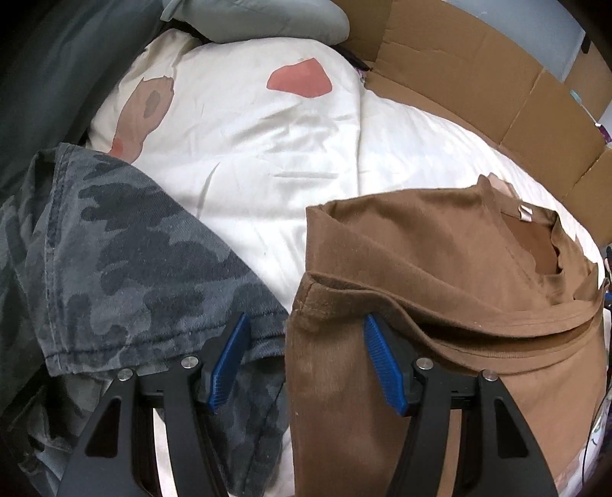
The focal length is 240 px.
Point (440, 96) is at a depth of 30.2 centimeters.
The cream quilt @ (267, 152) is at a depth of 17.3 centimeters.
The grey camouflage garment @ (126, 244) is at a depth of 11.2 centimeters.
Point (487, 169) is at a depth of 22.4 centimeters.
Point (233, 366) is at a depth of 8.3 centimeters.
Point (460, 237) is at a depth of 16.1 centimeters.
